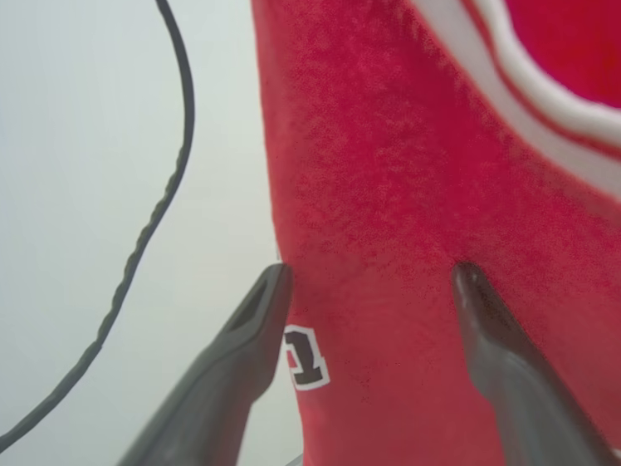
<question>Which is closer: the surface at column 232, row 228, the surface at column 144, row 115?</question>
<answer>the surface at column 144, row 115</answer>
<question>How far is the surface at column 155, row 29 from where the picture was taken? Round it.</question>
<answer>49 cm</answer>
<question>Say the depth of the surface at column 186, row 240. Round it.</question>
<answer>53 cm</answer>
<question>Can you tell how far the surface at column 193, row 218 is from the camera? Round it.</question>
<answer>54 cm</answer>
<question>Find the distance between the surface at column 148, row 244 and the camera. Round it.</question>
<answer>50 cm</answer>
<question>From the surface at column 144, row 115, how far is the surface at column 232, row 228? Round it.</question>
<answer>16 cm</answer>
